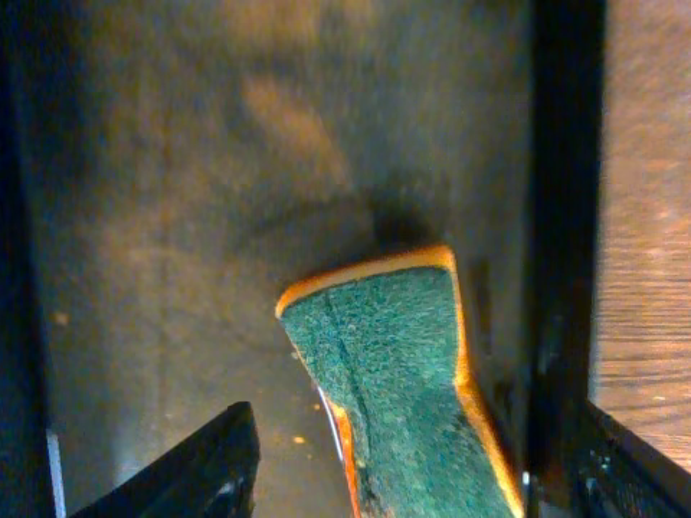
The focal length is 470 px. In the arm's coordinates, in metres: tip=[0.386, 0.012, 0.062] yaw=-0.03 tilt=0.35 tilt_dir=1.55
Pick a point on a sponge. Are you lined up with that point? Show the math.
Sponge: pixel (372, 317)
Going straight down, the gripper lands at: (411, 356)
Offset right in the picture ≈ -0.011 m
Offset up in the picture ≈ 0.013 m
Picture right, in the arm's axes = (cos(yaw), sin(yaw)) = (cos(-0.03), sin(-0.03)) = (1.000, -0.030)
Picture up, in the arm's axes = (-sin(yaw), cos(yaw)) = (0.030, 1.000)
Move = offset right × picture right + offset up × picture up = -0.011 × (1.000, -0.030) + 0.013 × (0.030, 1.000) = (-0.011, 0.013) m
Goal = tip + move = (0.386, 0.012) + (-0.011, 0.013) = (0.375, 0.025) m
Distance to move = √((-0.011)² + 0.013²) = 0.017 m
Lined up (within 0.02 m)? 0.017 < 0.02, so yes
